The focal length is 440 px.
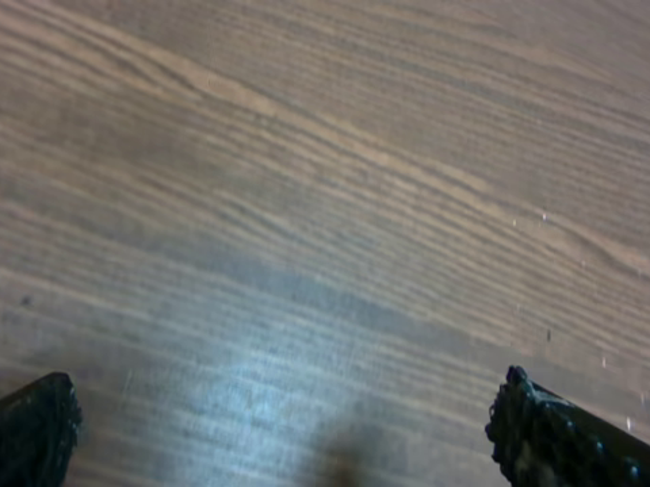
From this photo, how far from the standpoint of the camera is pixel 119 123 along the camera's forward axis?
0.472 feet

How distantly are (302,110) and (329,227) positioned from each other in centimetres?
5.2

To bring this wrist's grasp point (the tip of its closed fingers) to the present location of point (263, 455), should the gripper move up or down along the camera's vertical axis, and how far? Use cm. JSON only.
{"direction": "down", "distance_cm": 2.5}

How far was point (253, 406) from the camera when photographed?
0.125 meters

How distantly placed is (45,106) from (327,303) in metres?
0.113

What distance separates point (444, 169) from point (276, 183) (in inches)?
3.07

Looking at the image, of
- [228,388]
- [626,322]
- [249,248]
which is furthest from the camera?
[626,322]

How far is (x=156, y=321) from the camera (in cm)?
12.4

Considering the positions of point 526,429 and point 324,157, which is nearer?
point 526,429

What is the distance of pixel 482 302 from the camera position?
0.564 ft

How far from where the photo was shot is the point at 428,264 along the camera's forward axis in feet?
0.557

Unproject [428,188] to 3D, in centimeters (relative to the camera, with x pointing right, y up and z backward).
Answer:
(4.2, 2.3, -18.5)

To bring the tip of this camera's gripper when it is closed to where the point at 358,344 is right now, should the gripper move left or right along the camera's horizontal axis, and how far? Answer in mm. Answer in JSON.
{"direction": "right", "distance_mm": 18}

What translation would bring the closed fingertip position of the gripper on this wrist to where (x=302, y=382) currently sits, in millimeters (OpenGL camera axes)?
(1, -8, -38)

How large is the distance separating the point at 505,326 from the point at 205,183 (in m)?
0.124

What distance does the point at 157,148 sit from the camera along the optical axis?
14.6cm

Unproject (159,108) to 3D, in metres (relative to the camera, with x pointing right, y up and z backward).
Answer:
(-0.059, 0.048, -0.152)

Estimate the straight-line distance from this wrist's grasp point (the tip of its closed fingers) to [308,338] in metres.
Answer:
0.045

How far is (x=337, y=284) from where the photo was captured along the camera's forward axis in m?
0.152

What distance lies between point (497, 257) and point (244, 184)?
107mm

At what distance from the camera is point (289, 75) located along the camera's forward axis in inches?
7.13

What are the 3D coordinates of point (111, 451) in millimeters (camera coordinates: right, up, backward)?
(-54, -53, -107)

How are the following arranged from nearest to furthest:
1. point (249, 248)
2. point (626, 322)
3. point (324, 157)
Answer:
1. point (249, 248)
2. point (324, 157)
3. point (626, 322)

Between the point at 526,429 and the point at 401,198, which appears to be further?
the point at 401,198

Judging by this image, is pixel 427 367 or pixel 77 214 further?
pixel 427 367

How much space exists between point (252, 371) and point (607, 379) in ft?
0.470

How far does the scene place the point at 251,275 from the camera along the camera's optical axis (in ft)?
0.463
